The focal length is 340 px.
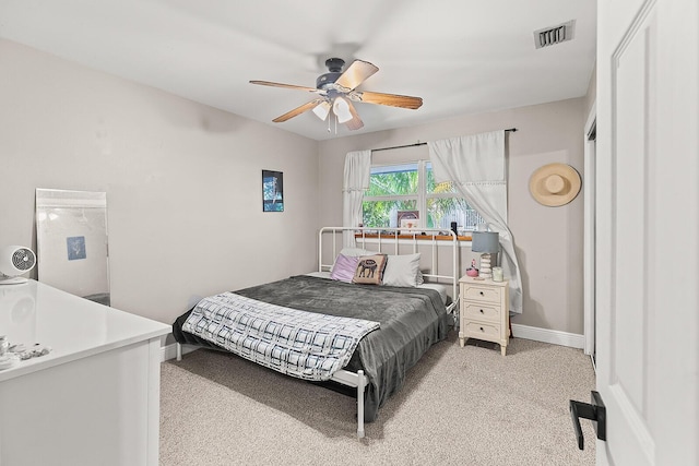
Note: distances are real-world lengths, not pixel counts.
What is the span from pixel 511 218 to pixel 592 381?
1.68 metres

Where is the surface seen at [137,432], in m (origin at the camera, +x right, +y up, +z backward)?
(-0.66, -0.62, -1.06)

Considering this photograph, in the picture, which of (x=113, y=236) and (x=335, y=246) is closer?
(x=113, y=236)

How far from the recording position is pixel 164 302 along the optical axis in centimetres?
319

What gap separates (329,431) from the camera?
2.11 metres

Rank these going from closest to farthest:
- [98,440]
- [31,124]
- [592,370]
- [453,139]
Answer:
[98,440], [31,124], [592,370], [453,139]

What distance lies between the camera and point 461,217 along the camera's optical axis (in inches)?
158

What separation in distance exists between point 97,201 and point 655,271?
10.9ft

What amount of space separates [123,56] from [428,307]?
322cm

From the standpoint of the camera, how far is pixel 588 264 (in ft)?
10.5

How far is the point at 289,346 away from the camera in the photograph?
7.61 ft

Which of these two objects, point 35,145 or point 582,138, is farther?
point 582,138

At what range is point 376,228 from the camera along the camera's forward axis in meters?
4.43

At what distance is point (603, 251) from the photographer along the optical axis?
28.5 inches

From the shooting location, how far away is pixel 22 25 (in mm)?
2119

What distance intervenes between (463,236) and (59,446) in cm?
372

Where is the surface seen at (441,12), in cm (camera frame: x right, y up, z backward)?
(54, 129, -199)

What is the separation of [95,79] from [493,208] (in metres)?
3.88

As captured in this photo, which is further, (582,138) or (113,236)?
(582,138)

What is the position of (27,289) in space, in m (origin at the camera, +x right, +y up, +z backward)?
(-1.82, -0.32, -1.92)

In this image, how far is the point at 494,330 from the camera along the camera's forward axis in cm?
328

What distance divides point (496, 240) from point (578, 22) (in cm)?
191

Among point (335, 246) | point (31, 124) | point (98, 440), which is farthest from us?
point (335, 246)
